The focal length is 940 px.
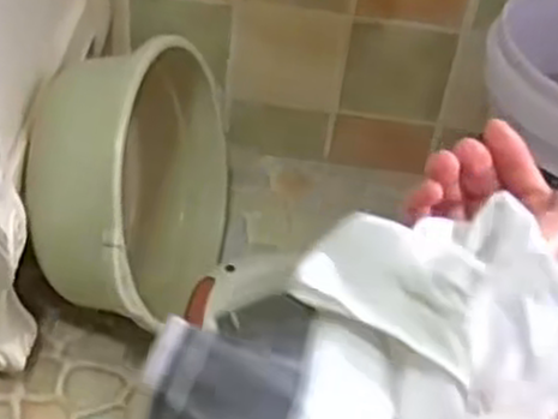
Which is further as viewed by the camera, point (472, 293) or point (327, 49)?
point (327, 49)

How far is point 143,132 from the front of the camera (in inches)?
47.72

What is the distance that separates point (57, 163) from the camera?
0.95 meters

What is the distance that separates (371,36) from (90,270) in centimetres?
54.5

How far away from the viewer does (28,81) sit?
101.2cm

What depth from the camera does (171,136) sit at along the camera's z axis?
4.002 ft

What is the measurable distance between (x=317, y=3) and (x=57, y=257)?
516 mm

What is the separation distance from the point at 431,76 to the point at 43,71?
52.6 cm

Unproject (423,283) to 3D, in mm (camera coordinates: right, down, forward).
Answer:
(45, 23, 297)

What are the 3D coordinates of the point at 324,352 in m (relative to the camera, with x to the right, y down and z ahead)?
(0.014, 0.044, 0.291)

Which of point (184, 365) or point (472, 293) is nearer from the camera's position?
point (184, 365)

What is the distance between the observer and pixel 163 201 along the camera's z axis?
1242mm

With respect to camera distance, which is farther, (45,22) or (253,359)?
(45,22)

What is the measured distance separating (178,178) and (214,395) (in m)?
0.98

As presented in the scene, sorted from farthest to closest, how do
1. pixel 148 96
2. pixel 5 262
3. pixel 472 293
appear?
pixel 148 96 > pixel 5 262 > pixel 472 293

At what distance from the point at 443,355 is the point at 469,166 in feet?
0.55

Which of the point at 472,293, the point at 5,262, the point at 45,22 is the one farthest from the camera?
the point at 45,22

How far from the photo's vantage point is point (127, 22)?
4.174 feet

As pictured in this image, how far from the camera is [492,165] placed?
0.44 m

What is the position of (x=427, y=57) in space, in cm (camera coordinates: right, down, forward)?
(19.7, -20.2, 127.1)

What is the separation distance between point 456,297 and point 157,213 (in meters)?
0.97

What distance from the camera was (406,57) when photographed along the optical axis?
127.7 centimetres

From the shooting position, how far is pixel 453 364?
28.9 cm
